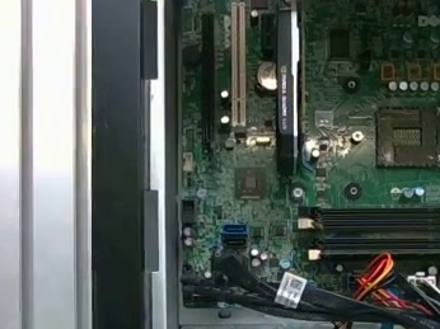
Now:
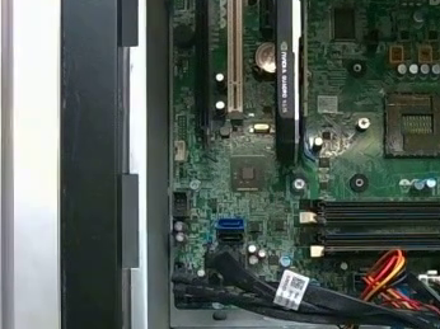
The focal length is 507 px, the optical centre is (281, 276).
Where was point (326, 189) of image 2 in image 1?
[322, 197]
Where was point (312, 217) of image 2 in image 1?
[310, 223]
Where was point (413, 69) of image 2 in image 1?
[403, 85]
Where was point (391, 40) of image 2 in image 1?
[382, 58]
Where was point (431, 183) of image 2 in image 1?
[420, 191]
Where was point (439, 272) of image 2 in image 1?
[427, 273]
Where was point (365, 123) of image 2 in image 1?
[359, 136]
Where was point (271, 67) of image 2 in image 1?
[272, 85]
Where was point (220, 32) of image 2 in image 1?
[225, 52]
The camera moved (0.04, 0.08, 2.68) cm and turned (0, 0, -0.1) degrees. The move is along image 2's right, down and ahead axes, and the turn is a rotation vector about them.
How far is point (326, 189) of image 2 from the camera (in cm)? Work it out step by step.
Same point in image 1: (322, 197)
Lens distortion: small
Corrected for the turn = (322, 197) rotated by (0, 0, 0.1) degrees = (322, 197)
Parallax in y = 197 − 189 = 8 px, too small to triangulate
Depth ≈ 32.4 cm
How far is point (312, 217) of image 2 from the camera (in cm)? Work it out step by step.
Same point in image 1: (310, 223)
Lens distortion: small
Corrected for the turn = (310, 223) rotated by (0, 0, 0.1) degrees = (310, 223)
Parallax in y = 223 − 217 = 6 px, too small to triangulate
Depth ≈ 30.4 cm
